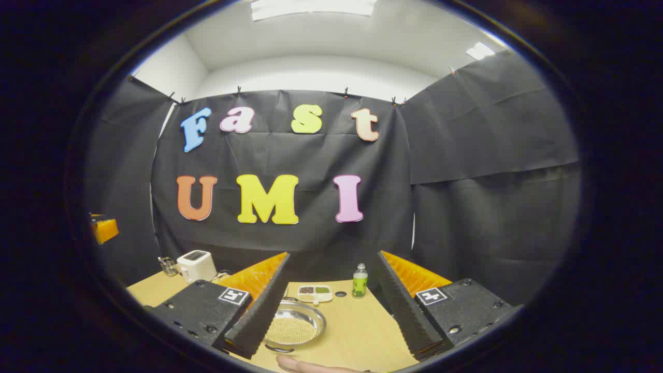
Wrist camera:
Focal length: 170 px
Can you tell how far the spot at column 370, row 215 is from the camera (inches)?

around 39.5 inches

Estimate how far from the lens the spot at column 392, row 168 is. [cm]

around 103.5 centimetres

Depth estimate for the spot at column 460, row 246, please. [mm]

around 613 millimetres

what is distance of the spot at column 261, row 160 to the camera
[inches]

around 36.3 inches

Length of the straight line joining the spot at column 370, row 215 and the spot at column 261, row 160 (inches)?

around 29.9 inches

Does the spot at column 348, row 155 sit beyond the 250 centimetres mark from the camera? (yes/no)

no

